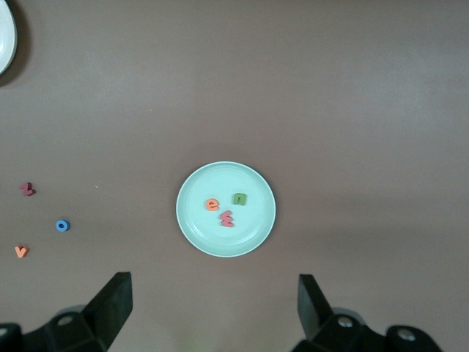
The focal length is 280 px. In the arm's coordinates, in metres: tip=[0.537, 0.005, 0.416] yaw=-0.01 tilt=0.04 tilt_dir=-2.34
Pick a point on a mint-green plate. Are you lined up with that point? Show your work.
Mint-green plate: pixel (218, 180)
Spot straight below the gripper: (235, 176)
Error right in the image ≈ -0.033 m
Error up in the image ≈ -0.006 m
Image right, in the arm's axes = (cos(yaw), sin(yaw)) = (cos(-0.01), sin(-0.01)) = (1.000, -0.010)
Image up, in the arm's axes = (-sin(yaw), cos(yaw)) = (0.010, 1.000)
Move = error right * image right + error up * image up = -0.033 * (1.000, -0.010) + (-0.006) * (0.010, 1.000) = (-0.033, -0.006) m
Goal = tip + move = (0.537, 0.005) + (-0.033, -0.006) = (0.504, -0.001) m
Distance to move = sqrt((-0.033)^2 + (-0.006)^2) = 0.034 m
Lined up (within 0.02 m)? 0.034 >= 0.02, so no
